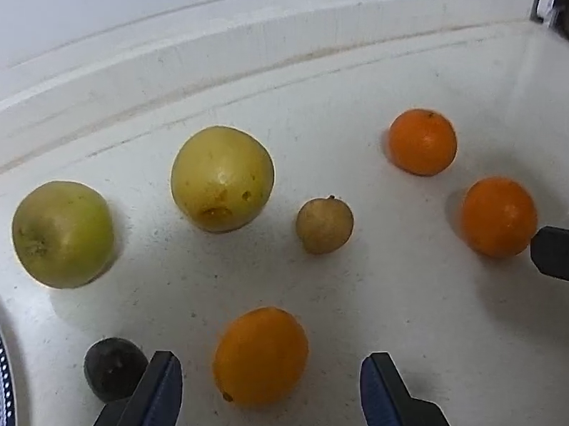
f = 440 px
### Depth to the small brown fruit located at (325, 221), please.
A. 7.5 inches
B. 3.8 inches
C. 1.9 inches
D. 14.7 inches
A. 7.5 inches

### Depth to the smooth orange located at (261, 353), please.
A. 9.3 inches
B. 15.3 inches
C. 5.7 inches
C. 5.7 inches

### I'm curious how wide the small brown fruit located at (325, 221) is.
A. 2.1 inches
B. 1.0 inches
B. 1.0 inches

### How wide must the gripper open to fit around the smooth orange located at (261, 353)?
A. 0.8 inches
B. 0.3 inches
C. 1.2 inches
D. 0.5 inches
C. 1.2 inches

